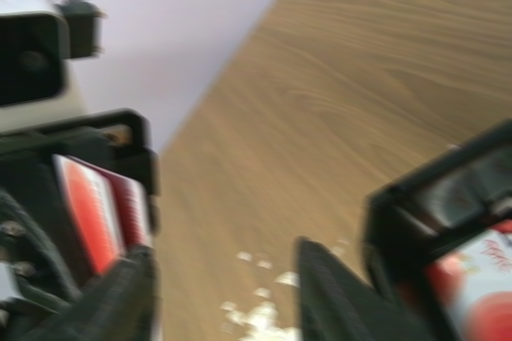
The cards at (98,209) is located 38 mm from the end effector's fingertips.
